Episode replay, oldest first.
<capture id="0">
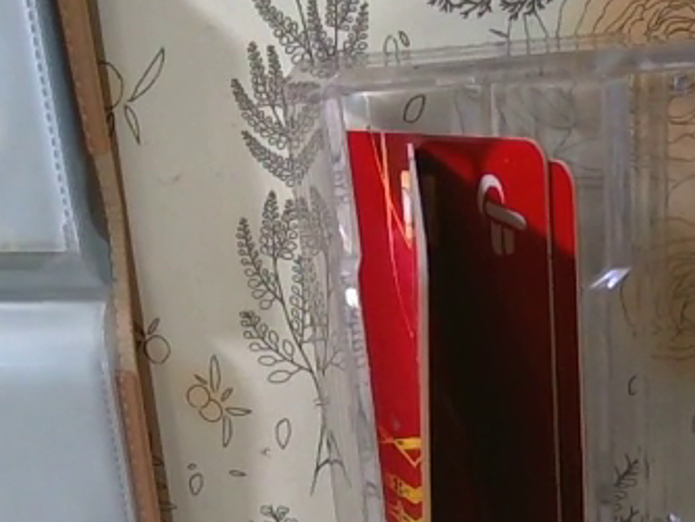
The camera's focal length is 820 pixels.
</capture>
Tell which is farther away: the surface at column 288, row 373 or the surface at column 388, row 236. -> Of the two, the surface at column 288, row 373 and the surface at column 388, row 236, the farther is the surface at column 288, row 373.
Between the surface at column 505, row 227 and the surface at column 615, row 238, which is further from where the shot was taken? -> Comparing how far the surface at column 615, row 238 and the surface at column 505, row 227 are from the camera, the farther is the surface at column 615, row 238.
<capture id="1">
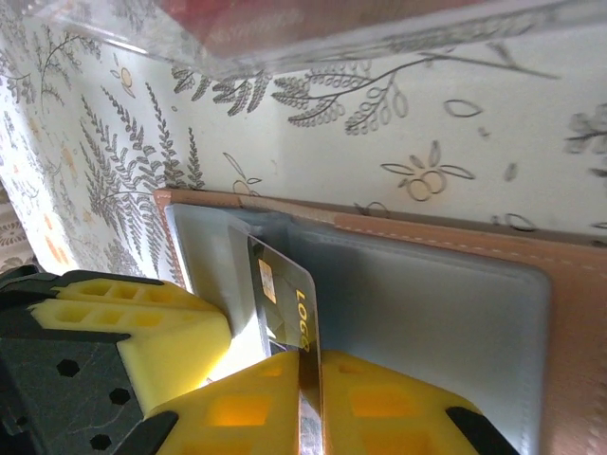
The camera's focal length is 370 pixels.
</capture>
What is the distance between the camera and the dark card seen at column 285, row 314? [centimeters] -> Seen from the camera, the dark card seen at column 285, row 314 lies at a depth of 10.2 centimeters.
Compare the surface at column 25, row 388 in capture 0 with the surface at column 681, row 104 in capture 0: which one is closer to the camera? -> Of the surface at column 25, row 388 in capture 0 and the surface at column 681, row 104 in capture 0, the shallower in depth is the surface at column 681, row 104 in capture 0.
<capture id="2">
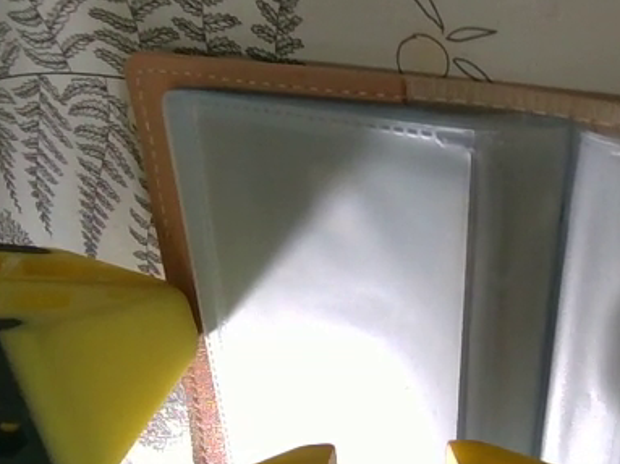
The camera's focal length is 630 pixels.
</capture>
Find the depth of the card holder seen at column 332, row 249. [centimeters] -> The estimated depth of the card holder seen at column 332, row 249 from the camera is 10.3 centimeters.
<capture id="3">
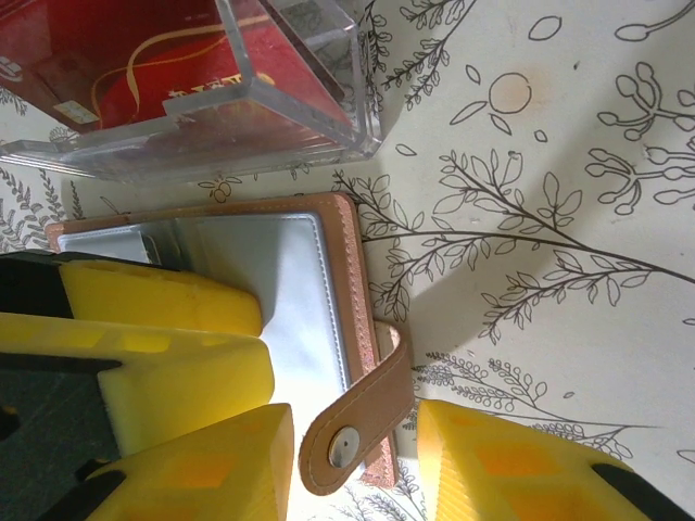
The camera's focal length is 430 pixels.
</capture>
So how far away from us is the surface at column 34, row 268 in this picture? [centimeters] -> The surface at column 34, row 268 lies at roughly 12.6 centimeters from the camera.
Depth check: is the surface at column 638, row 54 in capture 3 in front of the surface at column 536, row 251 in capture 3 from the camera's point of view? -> Yep
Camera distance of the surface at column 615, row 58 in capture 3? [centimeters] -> The surface at column 615, row 58 in capture 3 appears at a camera distance of 8.4 centimeters.
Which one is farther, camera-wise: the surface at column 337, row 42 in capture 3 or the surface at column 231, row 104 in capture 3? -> Seen from the camera, of the surface at column 337, row 42 in capture 3 and the surface at column 231, row 104 in capture 3 the further one is the surface at column 337, row 42 in capture 3.
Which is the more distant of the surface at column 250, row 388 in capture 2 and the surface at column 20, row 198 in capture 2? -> Seen from the camera, of the surface at column 250, row 388 in capture 2 and the surface at column 20, row 198 in capture 2 the further one is the surface at column 20, row 198 in capture 2.
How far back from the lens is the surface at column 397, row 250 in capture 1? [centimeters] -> The distance from the camera to the surface at column 397, row 250 in capture 1 is 8.9 centimeters.
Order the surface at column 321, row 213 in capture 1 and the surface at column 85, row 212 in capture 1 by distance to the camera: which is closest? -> Checking the surface at column 321, row 213 in capture 1 against the surface at column 85, row 212 in capture 1, the one with less depth is the surface at column 321, row 213 in capture 1.
